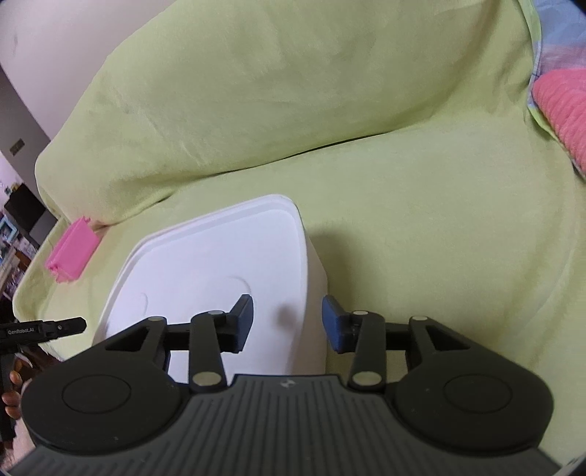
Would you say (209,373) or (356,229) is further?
(356,229)

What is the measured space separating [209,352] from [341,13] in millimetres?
483

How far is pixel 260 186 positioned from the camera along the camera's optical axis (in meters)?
0.564

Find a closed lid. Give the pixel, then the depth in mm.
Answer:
[205, 271], 231 mm

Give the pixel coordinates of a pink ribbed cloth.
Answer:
[564,110]

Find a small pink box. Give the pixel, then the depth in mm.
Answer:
(73, 253), 765 mm

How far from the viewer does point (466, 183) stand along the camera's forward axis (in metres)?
0.322

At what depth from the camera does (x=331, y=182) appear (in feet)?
1.514

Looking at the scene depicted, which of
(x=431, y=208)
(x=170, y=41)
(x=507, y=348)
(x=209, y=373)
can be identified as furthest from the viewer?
(x=170, y=41)

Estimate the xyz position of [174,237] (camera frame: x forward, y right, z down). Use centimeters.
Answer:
(29.1, -12.5, 0.2)

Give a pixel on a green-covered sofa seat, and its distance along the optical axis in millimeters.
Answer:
(440,238), 294 millimeters

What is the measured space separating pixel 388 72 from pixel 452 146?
16.5 centimetres

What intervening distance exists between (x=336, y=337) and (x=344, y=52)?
45.3 centimetres

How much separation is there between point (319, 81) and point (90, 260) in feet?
3.036

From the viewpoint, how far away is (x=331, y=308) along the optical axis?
0.114 metres

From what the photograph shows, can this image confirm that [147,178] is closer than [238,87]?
No

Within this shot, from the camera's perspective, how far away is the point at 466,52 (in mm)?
321

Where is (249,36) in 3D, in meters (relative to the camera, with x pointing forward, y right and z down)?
(0.396, -0.065, -0.353)

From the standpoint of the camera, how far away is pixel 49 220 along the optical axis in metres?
1.763

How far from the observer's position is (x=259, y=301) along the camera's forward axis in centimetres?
18.4

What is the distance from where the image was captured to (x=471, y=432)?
1.34 inches
